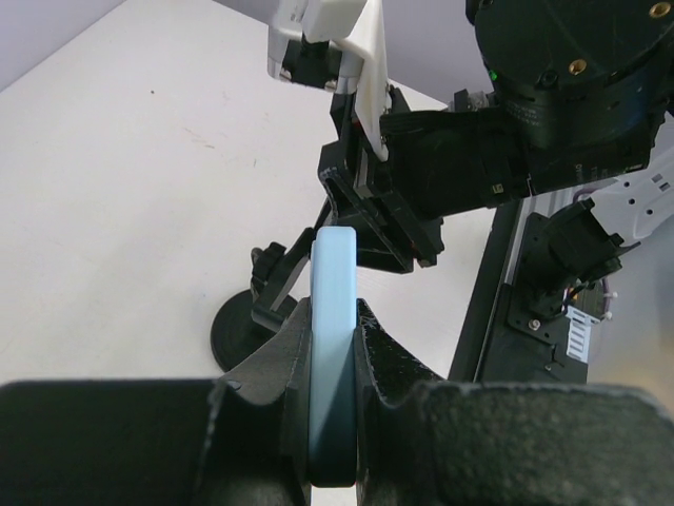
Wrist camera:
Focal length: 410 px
What's farther from the viewpoint: the spot at pixel (108,317) or the spot at pixel (342,409)?
a) the spot at pixel (342,409)
b) the spot at pixel (108,317)
b)
What's the range from the camera to the spot at pixel (193,366)?
a) 0.443 metres
b) 0.209 metres
c) 0.304 metres
d) 0.144 metres
a)
Give the 3D distance separating the spot at pixel (342,409) and the spot at pixel (338,275).
a) 0.036 metres
b) 0.024 metres
a)
Looking at this photo, what's the depth of the spot at pixel (94,358)?
a) 0.690 metres
b) 1.795 metres
c) 1.113 metres
d) 0.428 metres
d)
